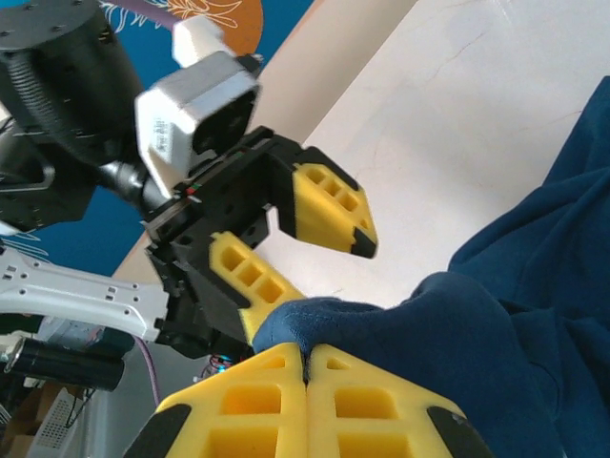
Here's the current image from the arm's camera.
Q1. distance from camera to the spot at pixel <213, 353>? [inches]
A1. 21 in

Q2. If I'm looking through this camera, how far away is the spot at pixel <142, 402>? [inches]
A2. 28 in

Q3. From where this photo was taken, how far away is the spot at pixel <233, 152>? [inches]
A3. 8 in

Q4. Could you tell me how far apart the spot at pixel <155, 330> and the spot at pixel <40, 328> really are? [inches]
A4. 24 in

Q5. What is the Euclidean distance between the spot at pixel <371, 167> and the spot at pixel <95, 242>? [inches]
A5. 21 in

Q6. Estimate depth: the spot at pixel <371, 167>. [inches]
A6. 22 in

Q7. Tell me the depth offset from the spot at pixel <155, 330> to the spot at pixel <40, 328>. [inches]
A7. 16 in

